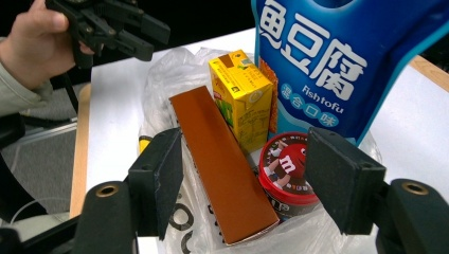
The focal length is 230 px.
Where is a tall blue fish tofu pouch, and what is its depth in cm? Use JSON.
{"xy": [323, 58], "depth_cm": 17.1}
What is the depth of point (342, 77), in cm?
15.9
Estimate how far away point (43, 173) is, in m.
1.085
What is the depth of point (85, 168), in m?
0.309
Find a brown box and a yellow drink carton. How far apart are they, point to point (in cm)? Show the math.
Brown box: pixel (222, 163), depth: about 22.4 cm
Yellow drink carton: pixel (240, 95), depth: about 20.6 cm
Difference across the image: about 6.5 cm
Depth difference = 22.4 - 20.6 = 1.8 cm
Straight-line distance = sqrt(difference across the image^2 + depth difference^2) = sqrt(6.5^2 + 1.8^2) = 6.7 cm
